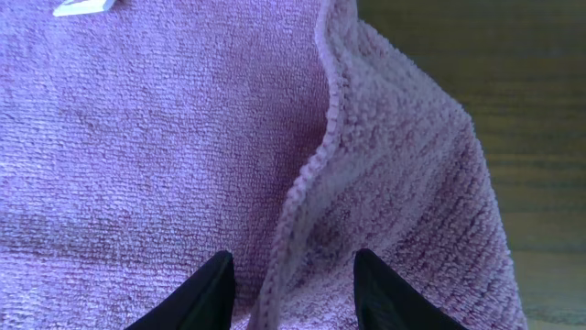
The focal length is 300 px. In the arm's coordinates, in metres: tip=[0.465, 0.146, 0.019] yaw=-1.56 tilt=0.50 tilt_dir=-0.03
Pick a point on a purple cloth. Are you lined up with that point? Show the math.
Purple cloth: pixel (176, 100)
Where the gripper would land: (289, 272)
Offset right in the image ≈ -0.044 m
Offset up in the image ≈ 0.061 m
Image right, in the arm's axes = (cos(yaw), sin(yaw)) = (cos(-1.56), sin(-1.56)) = (0.011, -1.000)
Image up, in the arm's axes = (-sin(yaw), cos(yaw)) = (1.000, 0.011)
Move = offset right × image right + offset up × image up = -0.044 × (0.011, -1.000) + 0.061 × (1.000, 0.011) = (0.061, 0.045) m
Goal = tip + move = (0.465, 0.146) + (0.061, 0.045) = (0.526, 0.191) m
Length of the move = √(0.061² + 0.045²) = 0.076 m
Lined up (within 0.02 m)? 0.076 ≥ 0.02, so no
